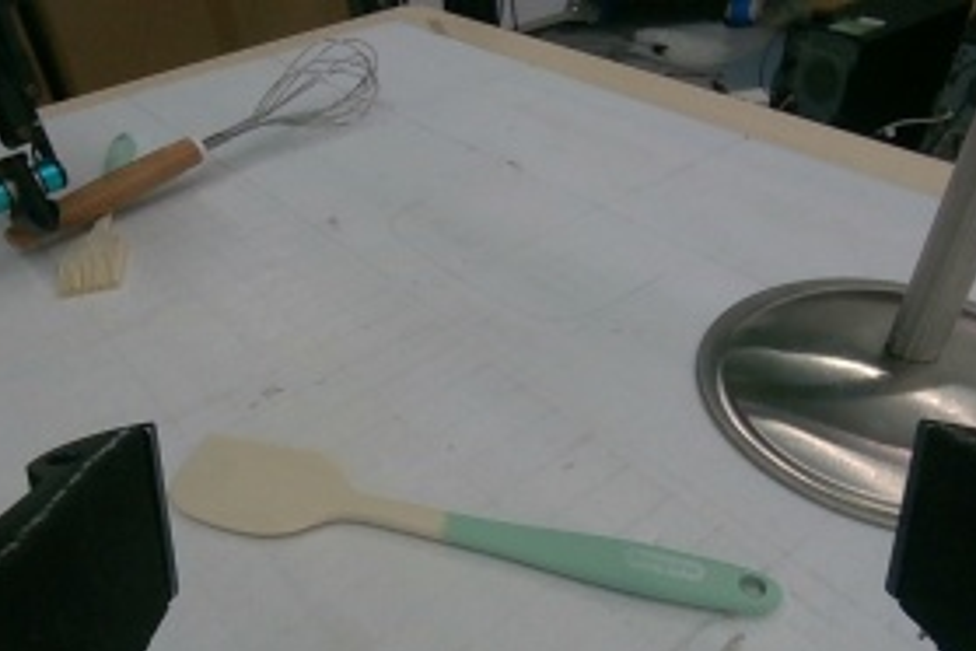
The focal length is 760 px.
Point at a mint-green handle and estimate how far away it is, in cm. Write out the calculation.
Position in the image: (655, 572)
Endpoints: (445, 527), (776, 598)
Apparent size = sqrt((776 - 445)^2 + (598 - 527)^2) = 339 px
Actual size: about 10.4 cm
Depth = focal length * actual size / apparent size = 760 * 10.4 / 339 = 23.3 cm
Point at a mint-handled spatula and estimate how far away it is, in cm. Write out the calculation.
Position in the image: (260, 488)
Endpoints: (181, 474), (779, 587)
Apparent size = sqrt((779 - 181)^2 + (587 - 474)^2) = 609 px
Actual size: about 20.9 cm
Depth = focal length * actual size / apparent size = 760 * 20.9 / 609 = 26.1 cm
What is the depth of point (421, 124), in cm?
51.9
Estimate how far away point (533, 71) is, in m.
0.580
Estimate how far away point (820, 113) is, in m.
1.536
